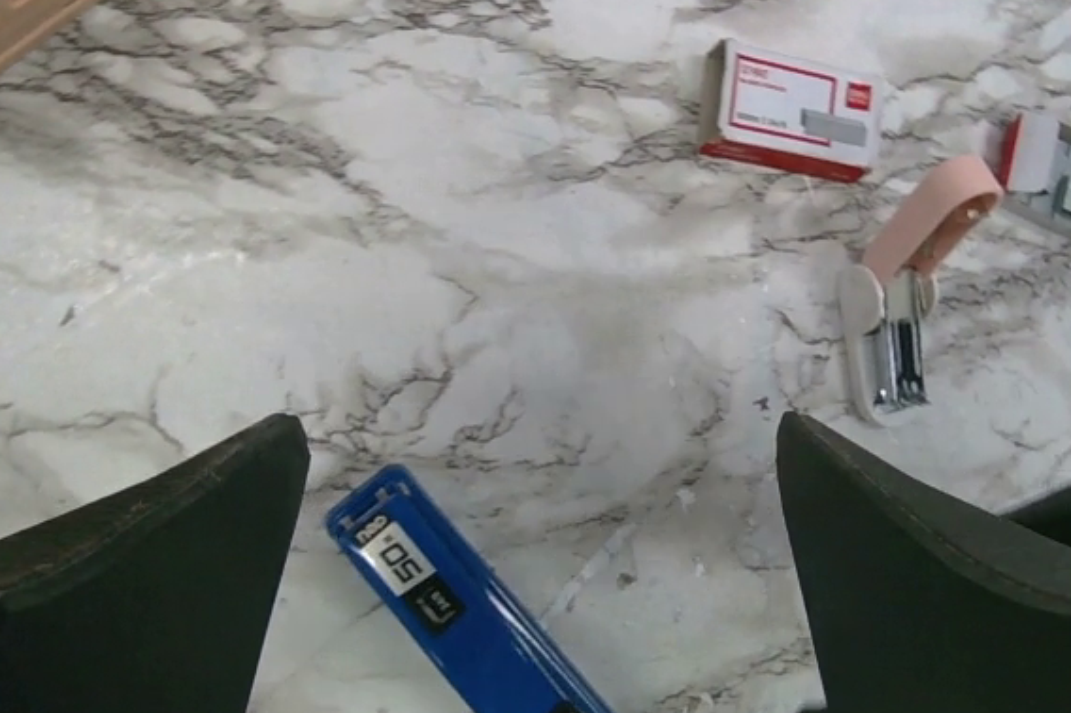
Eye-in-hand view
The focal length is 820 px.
Query: Is the little red-and-white cardboard box at pixel (790, 116) more than 0.03 meters wide, edge to edge?
Result: yes
Query: How far apart, point to point, are the little red-and-white cardboard box at pixel (790, 116) and the pink mini stapler at pixel (885, 285)? Tell me briefly.
Result: 0.072 meters or so.
Query: How far from the camera would you say the pink mini stapler at pixel (885, 285) is? Answer in a sentence.
Result: I'd estimate 0.304 meters.
Query: I'd like the distance from the camera to the little red-and-white cardboard box at pixel (790, 116). Tell me briefly.
Result: About 0.303 meters from the camera.
